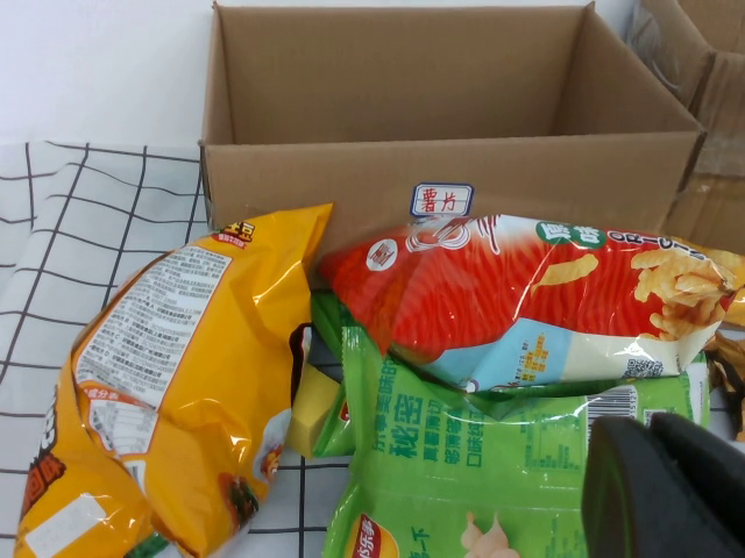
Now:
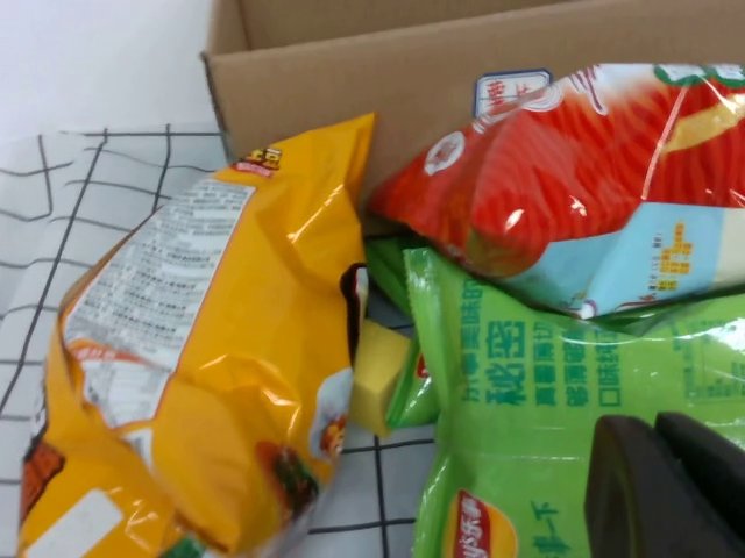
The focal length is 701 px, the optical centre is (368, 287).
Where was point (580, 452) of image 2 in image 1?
[450, 496]
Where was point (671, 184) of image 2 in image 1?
[538, 308]
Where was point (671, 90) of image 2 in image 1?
[545, 245]
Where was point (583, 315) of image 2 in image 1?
[468, 390]
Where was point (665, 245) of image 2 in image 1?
[529, 349]
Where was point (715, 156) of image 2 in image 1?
[570, 294]
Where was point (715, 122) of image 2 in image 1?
[573, 271]
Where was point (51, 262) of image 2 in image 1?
[35, 272]
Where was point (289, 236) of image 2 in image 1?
[254, 298]
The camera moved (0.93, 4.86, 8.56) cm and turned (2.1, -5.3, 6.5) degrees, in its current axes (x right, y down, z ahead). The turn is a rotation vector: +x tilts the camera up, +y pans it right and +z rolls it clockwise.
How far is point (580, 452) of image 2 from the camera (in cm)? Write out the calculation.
Same point in image 1: (450, 496)
Lens distortion: small
With the camera's turn undone = (450, 496) rotated by (-2.1, 5.3, -6.5) degrees = (543, 513)
Parallax in y = 513 - 452 = 61 px
Pixels from centre = 513 - 287 = 226 px
Depth = (focal length * move down - pixels from centre * move ahead) / parallax = (701 * 4.86 - 226 * 8.56) / 61 = (3406.86 - 1934.56) / 61 = 1472.3 / 61 = 24.1 cm
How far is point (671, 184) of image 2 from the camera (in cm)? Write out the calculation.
Same point in image 1: (538, 308)
Lens distortion: small
With the camera's turn undone = (538, 308) rotated by (-2.1, 5.3, -6.5) degrees = (611, 311)
Parallax in y = 311 - 184 = 127 px
Pixels from centre = 311 - 287 = 24 px
Depth = (focal length * move down - pixels from centre * move ahead) / parallax = (701 * 4.86 - 24 * 8.56) / 127 = (3406.86 - 205.44) / 127 = 3201.42 / 127 = 25.2 cm
